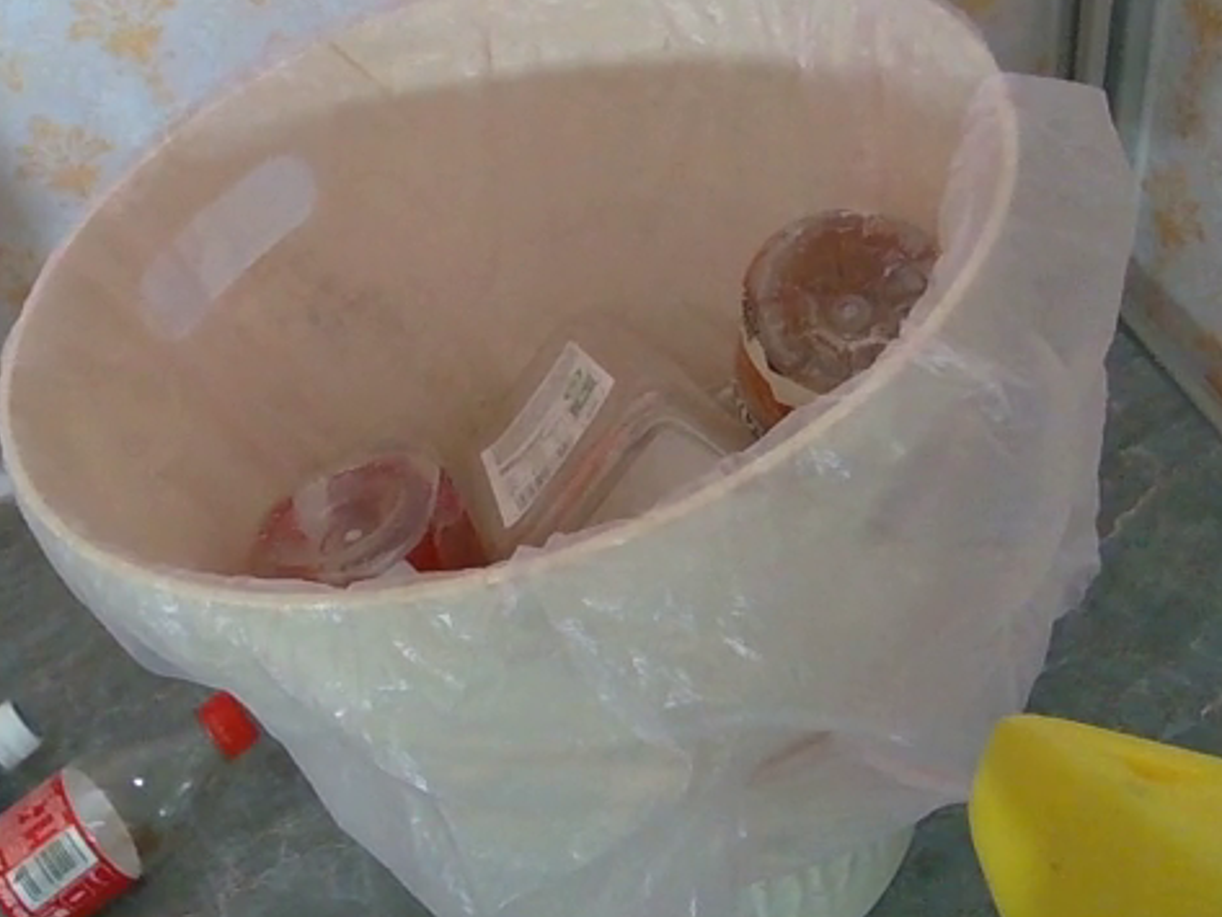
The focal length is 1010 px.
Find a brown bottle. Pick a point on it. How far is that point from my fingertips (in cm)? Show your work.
Where the fingertips would meet: at (471, 764), depth ~ 9.3 cm
Brown bottle: at (833, 288), depth ~ 26.4 cm
Forward = object depth - fingertip depth = 26.4 - 9.3 = 17.1 cm
Right of the fingertips ~ 9.5 cm
Down from the fingertips ~ -6.0 cm
Straight-line distance = sqrt(forward**2 + right**2 + down**2) = sqrt(17.1**2 + 9.5**2 + (-6.0)**2) = 20.5 cm
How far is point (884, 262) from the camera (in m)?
0.260
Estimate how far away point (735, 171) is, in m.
0.354
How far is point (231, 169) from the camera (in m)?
0.357
